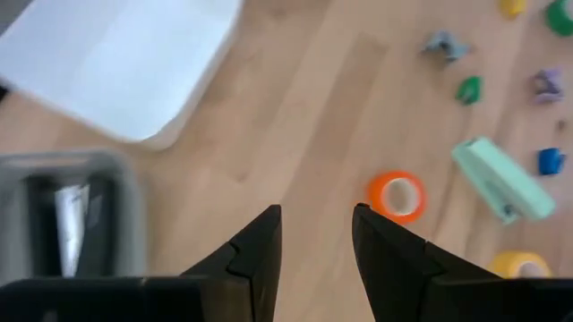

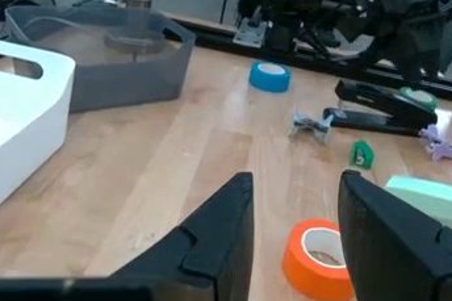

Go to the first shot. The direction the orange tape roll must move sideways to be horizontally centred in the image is left.
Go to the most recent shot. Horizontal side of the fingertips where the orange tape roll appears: right
